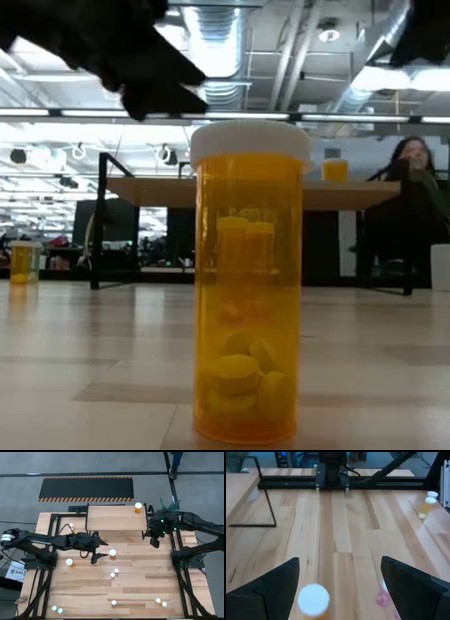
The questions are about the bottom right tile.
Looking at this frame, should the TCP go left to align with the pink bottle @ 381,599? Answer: no
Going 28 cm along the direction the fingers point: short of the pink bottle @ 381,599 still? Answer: no
